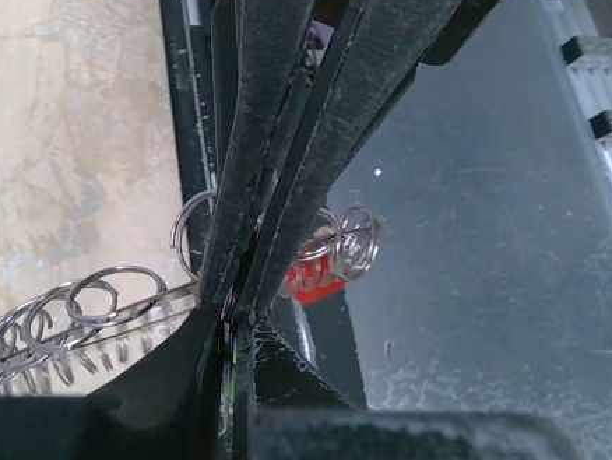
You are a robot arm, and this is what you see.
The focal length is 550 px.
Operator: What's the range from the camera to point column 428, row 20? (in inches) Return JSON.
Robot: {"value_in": 3.2}
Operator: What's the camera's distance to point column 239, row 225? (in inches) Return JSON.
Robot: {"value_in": 3.8}
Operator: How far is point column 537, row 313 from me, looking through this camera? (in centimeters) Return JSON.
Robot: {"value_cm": 59.8}
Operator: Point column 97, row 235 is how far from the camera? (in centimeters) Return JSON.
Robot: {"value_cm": 45.7}
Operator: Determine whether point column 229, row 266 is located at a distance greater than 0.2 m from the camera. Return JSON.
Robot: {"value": false}
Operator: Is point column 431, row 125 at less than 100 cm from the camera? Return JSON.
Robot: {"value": true}
